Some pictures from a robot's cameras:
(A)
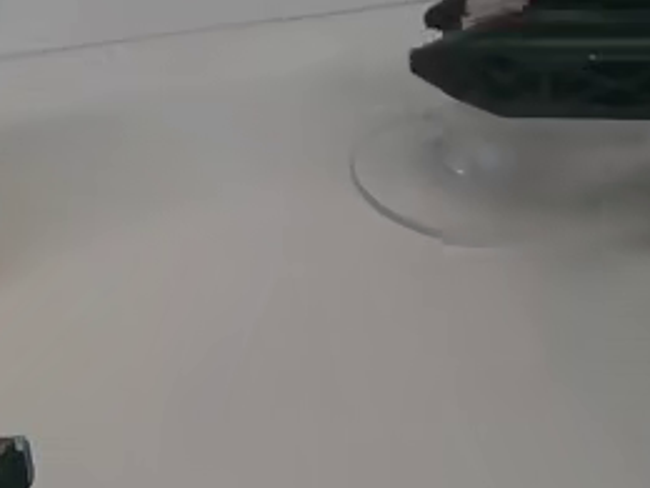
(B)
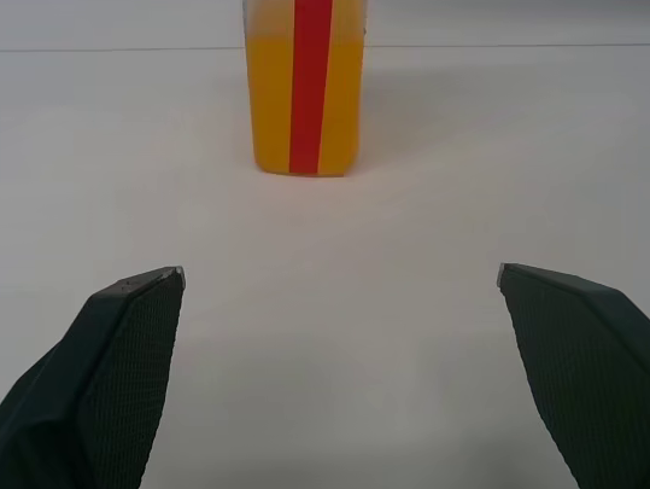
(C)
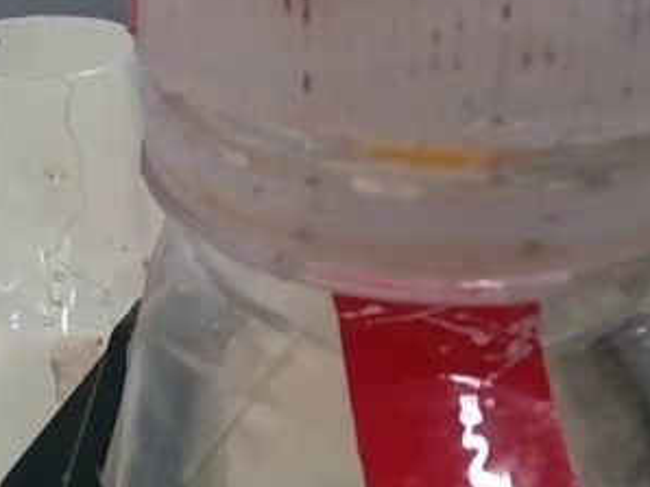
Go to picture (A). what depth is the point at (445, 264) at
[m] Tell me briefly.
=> Somewhere near 0.271m.
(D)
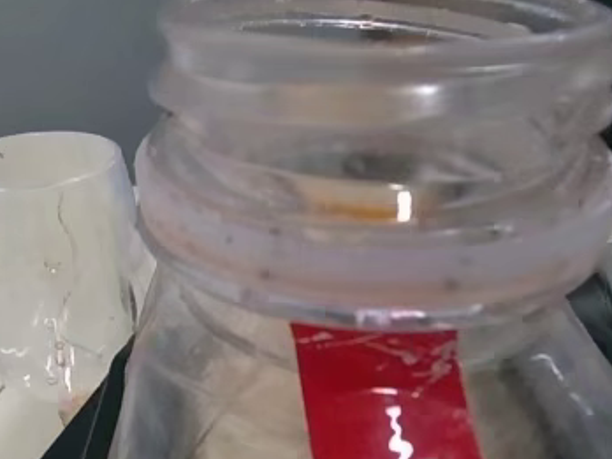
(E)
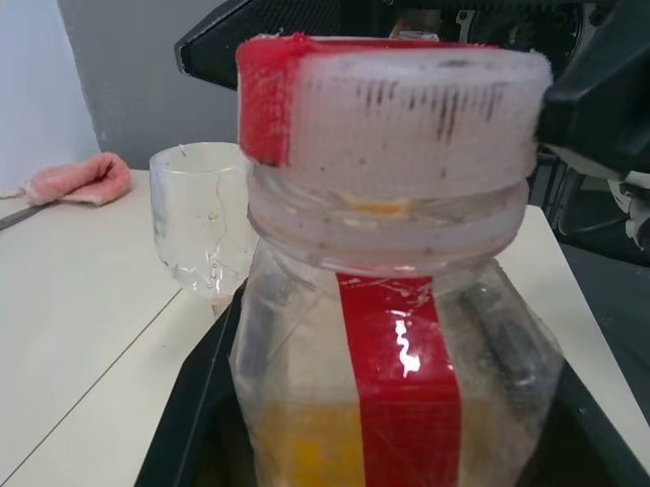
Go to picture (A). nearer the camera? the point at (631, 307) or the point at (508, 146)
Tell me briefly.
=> The point at (631, 307), by the look of it.
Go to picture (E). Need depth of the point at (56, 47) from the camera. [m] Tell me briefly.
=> Roughly 0.705m from the viewpoint.
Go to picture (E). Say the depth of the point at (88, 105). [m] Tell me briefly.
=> The camera is 0.783m from the point at (88, 105).
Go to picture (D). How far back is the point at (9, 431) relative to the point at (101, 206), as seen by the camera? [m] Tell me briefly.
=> by 0.122m
